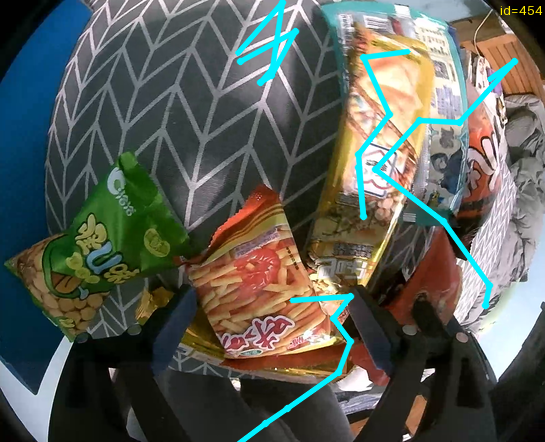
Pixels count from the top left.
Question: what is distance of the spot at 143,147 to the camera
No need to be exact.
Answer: Approx. 10 cm.

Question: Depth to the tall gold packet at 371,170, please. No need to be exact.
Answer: Approx. 9 cm.

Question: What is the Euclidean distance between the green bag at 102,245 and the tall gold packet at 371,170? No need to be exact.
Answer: Approx. 14 cm.

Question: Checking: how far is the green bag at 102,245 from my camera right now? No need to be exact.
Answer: Approx. 8 cm.

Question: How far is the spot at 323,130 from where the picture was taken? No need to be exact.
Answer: Approx. 12 cm.

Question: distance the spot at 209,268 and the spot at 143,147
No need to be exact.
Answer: Approx. 8 cm.

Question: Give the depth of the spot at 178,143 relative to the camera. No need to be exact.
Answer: Approx. 11 cm.

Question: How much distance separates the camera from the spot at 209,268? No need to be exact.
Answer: Approx. 11 cm.

